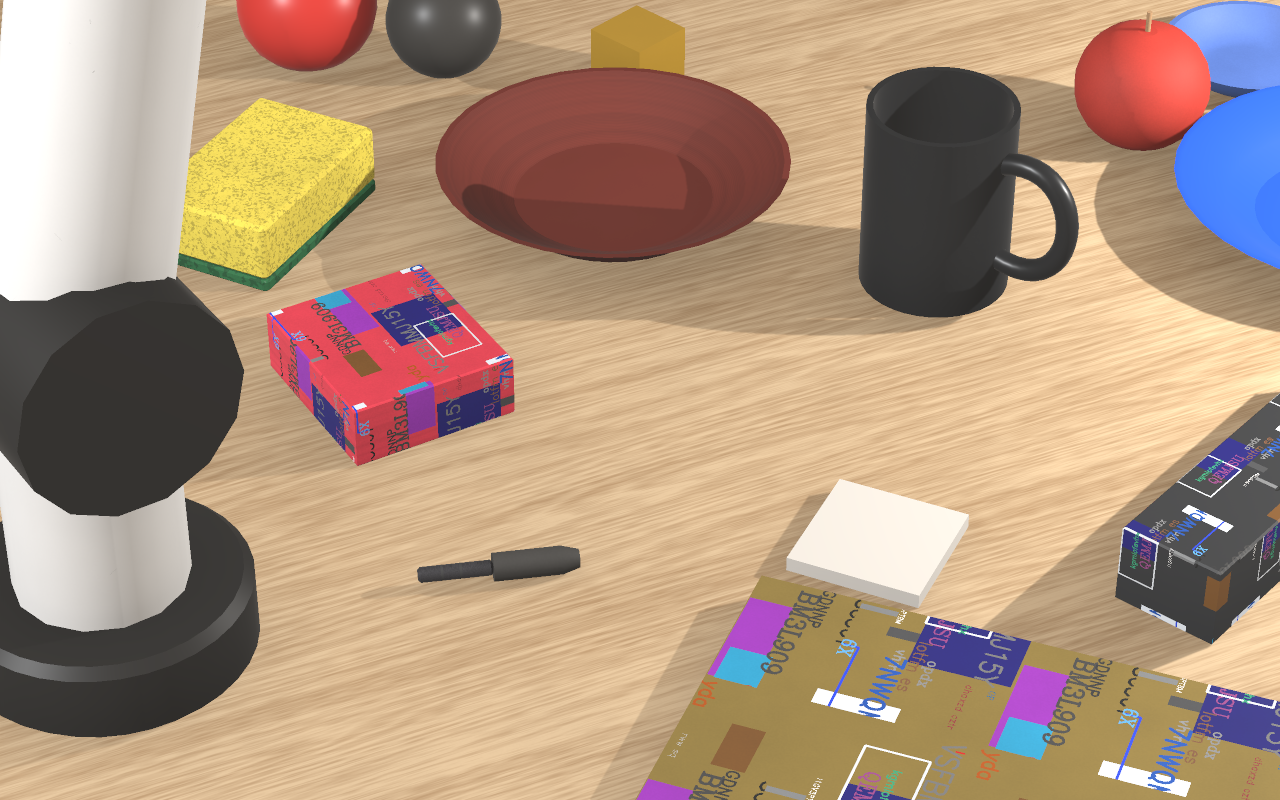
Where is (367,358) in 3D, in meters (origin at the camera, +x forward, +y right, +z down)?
(1.390, -0.115, -0.017)

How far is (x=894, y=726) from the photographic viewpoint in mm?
1231

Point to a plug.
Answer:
[508, 565]

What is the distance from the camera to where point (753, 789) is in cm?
120.3

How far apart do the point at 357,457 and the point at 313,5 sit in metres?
0.309

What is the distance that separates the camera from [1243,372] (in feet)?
4.694

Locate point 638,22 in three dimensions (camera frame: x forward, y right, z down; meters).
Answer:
(1.609, -0.001, -0.184)

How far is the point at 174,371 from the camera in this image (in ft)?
3.845

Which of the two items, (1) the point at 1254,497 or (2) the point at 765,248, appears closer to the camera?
(1) the point at 1254,497

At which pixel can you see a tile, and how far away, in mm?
[878,543], 1326 mm

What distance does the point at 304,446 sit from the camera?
1.389m

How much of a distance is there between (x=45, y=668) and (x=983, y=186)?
463 millimetres

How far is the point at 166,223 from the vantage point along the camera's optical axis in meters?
1.160

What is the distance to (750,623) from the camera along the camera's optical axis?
1278 millimetres

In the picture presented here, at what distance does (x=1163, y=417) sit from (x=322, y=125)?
41.2cm

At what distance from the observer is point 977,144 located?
1.413 meters

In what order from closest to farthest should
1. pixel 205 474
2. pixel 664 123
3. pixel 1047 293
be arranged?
1. pixel 205 474
2. pixel 1047 293
3. pixel 664 123

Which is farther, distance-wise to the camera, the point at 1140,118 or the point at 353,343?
the point at 1140,118

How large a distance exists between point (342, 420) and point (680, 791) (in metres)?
0.258
